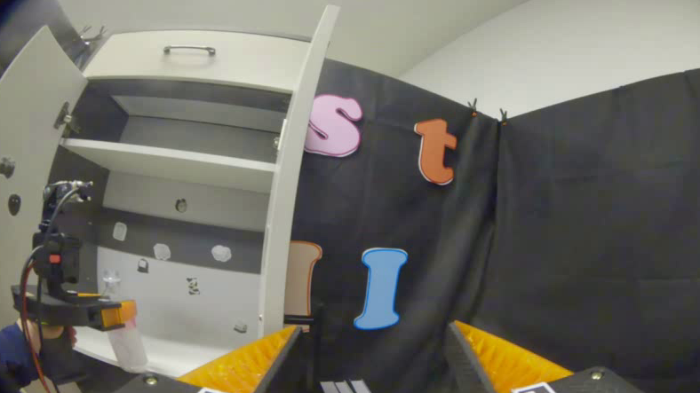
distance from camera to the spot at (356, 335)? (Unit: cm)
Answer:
roughly 79.1 cm
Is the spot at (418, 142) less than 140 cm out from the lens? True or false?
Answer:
true
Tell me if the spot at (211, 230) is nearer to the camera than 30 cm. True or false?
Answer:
false
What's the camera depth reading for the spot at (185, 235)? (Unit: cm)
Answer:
roughly 63.0 cm
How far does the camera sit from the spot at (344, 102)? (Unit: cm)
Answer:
roughly 87.6 cm
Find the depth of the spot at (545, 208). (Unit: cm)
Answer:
roughly 76.3 cm
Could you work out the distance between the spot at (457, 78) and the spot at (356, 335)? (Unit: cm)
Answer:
roughly 155.4 cm
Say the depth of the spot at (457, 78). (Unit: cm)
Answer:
roughly 143.5 cm
